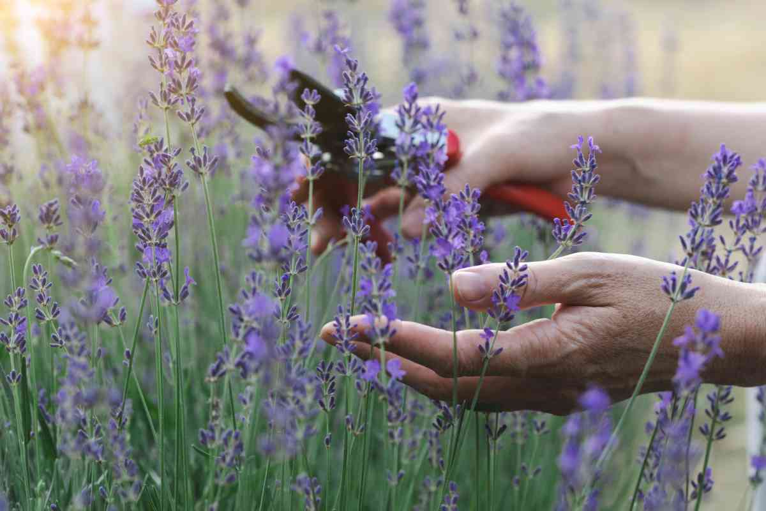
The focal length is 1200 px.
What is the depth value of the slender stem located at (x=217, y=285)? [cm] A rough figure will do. 52 cm
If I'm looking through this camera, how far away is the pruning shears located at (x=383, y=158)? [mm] 704 mm
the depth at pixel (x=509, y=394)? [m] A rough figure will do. 0.55 m
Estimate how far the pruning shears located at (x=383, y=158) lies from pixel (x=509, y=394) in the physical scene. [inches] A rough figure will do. 8 in
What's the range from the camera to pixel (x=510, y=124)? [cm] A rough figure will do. 75 cm
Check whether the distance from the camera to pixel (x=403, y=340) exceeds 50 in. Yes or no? no
